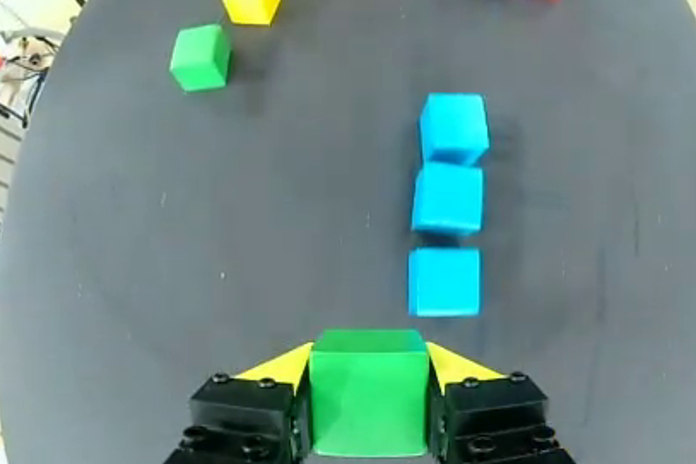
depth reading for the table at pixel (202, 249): 187 millimeters.
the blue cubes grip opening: 34 millimeters.
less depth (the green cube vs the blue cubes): The green cube.
